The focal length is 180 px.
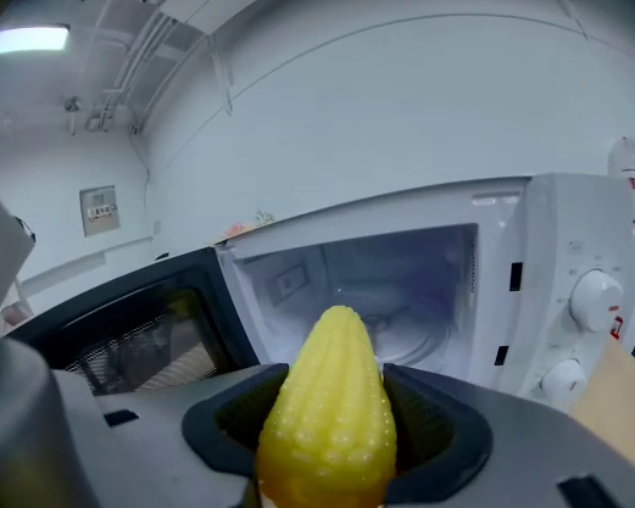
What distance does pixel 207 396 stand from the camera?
0.161ft

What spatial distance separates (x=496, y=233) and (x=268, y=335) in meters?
0.31

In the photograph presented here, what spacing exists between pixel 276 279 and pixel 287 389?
27.2 cm

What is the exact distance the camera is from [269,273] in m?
0.32

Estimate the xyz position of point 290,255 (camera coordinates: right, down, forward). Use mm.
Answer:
(-55, 2, 377)

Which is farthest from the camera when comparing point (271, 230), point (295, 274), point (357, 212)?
point (295, 274)

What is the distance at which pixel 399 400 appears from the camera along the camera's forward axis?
2.48 inches

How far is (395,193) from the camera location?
0.423 ft

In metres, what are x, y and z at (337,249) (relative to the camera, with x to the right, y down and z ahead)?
(0.049, -0.013, 0.461)

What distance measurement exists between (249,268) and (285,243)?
0.360 feet

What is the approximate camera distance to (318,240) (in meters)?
0.17

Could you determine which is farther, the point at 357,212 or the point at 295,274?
the point at 295,274

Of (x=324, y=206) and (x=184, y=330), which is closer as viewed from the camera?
(x=324, y=206)

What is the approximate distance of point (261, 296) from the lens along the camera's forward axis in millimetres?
294

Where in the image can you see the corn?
[328,414]

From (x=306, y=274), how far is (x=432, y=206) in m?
0.33

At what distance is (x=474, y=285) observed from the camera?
0.13m

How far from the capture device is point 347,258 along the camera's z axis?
454mm
